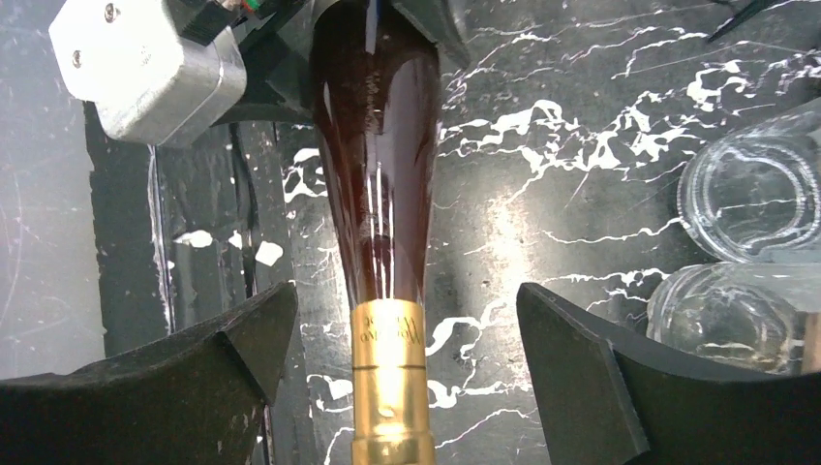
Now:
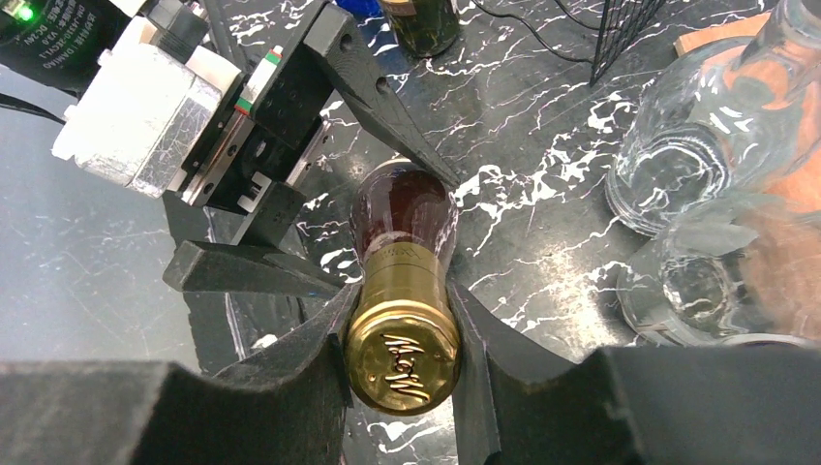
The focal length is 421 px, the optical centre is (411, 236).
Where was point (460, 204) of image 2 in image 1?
[497, 140]
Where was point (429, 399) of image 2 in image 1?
moved
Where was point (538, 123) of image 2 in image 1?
[628, 68]
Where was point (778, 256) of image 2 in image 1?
out of view
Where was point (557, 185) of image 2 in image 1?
[623, 156]
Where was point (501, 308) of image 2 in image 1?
[510, 282]
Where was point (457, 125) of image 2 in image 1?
[525, 33]
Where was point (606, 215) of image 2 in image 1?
[667, 212]
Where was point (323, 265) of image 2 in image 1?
[297, 163]
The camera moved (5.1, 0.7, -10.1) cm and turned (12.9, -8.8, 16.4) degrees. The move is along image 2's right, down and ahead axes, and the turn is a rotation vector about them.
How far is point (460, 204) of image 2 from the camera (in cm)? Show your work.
Match in image 1: (497, 140)
Lens distortion: small
Corrected for the turn = (497, 140) rotated by (-12.9, 8.8, -16.4) degrees = (545, 204)
Parallax in x = 545 − 460 = 85 px
Pixels from centre = 545 − 411 = 134 px
Depth = (focal length × move right − pixels from centre × move ahead) / parallax = (421 × 5.1 − 134 × (-10.1)) / 85 = (2147.1 − (-1353.4)) / 85 = 3500.5 / 85 = 41.2 cm
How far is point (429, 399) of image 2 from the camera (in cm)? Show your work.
Match in image 1: it moved, so can't triangulate
Depth by eye ≈ 10.8 cm
